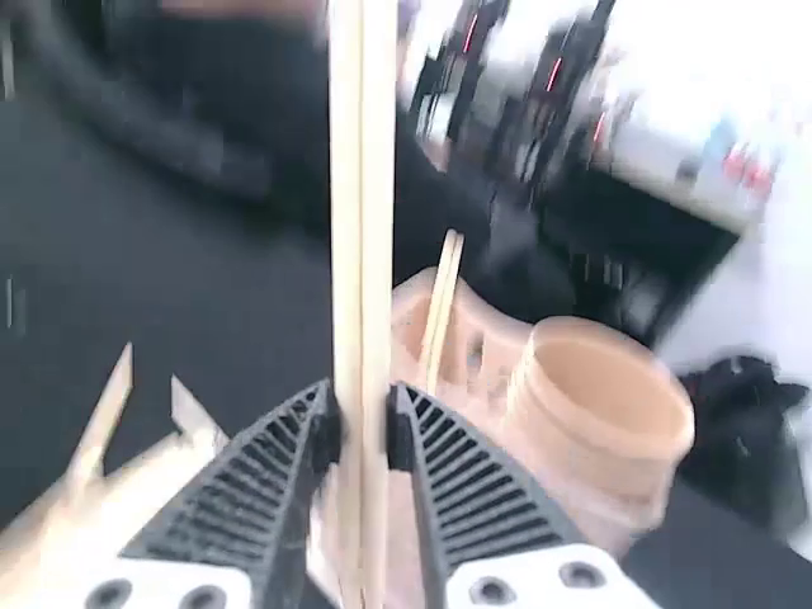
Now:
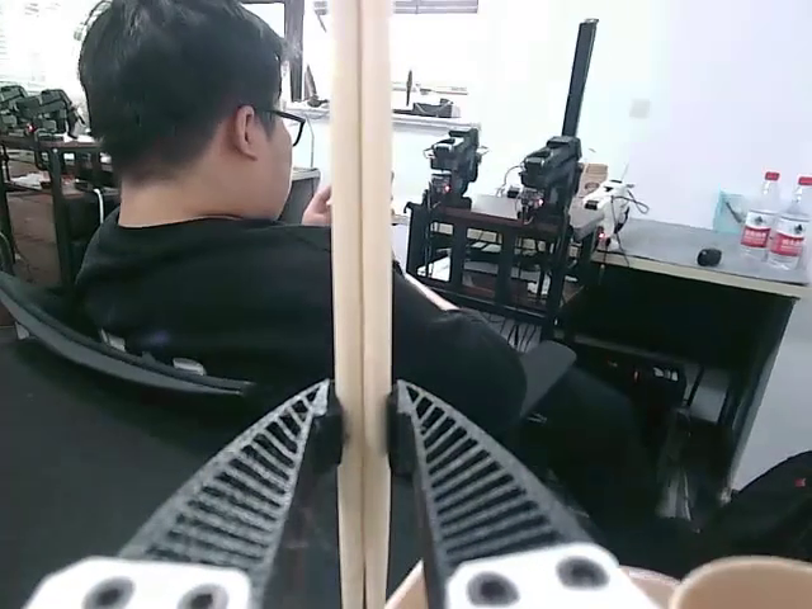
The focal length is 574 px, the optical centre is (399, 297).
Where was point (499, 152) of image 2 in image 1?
[528, 19]
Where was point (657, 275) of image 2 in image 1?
[636, 178]
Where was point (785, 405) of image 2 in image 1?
[704, 315]
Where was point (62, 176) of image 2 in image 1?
out of view
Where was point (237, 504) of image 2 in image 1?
on the gripper
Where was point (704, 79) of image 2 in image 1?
out of view
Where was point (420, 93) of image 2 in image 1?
out of view
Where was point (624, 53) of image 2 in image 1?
out of view
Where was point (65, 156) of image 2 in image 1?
out of view
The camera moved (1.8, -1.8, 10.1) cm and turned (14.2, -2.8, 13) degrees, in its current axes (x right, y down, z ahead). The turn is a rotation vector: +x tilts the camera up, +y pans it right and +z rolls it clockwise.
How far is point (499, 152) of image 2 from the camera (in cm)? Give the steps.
Match in image 1: (528, 19)
Lens distortion: small
With the camera's turn undone = (528, 19) rotated by (-14.2, 2.8, -13) degrees = (499, 154)
Disparity in y = 154 - 152 = 2 px, too small to triangulate
Depth by eye ~ 143.0 cm
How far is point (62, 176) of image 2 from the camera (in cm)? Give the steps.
Match in image 1: out of view, so can't triangulate
Depth by eye ~ 173.2 cm
